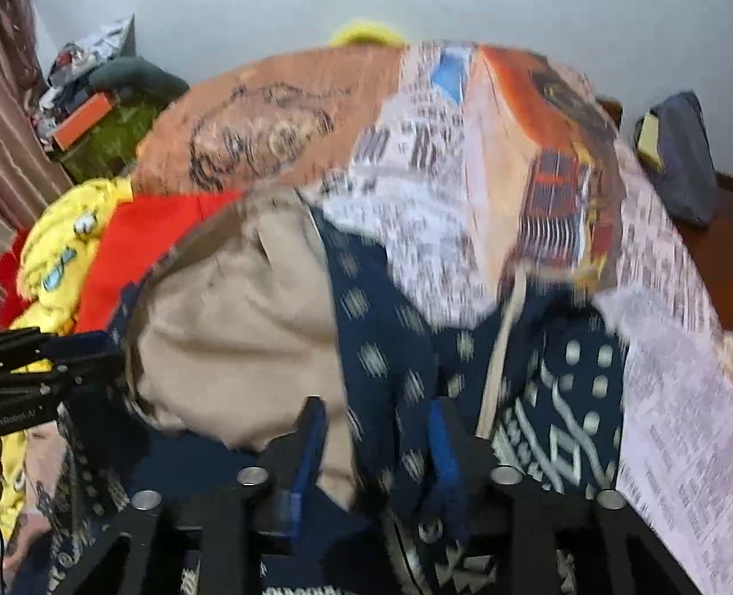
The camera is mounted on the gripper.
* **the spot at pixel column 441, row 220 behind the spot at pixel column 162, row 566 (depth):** 23.8 cm
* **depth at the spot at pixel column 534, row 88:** 40.9 cm
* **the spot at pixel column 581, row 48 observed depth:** 82.9 cm
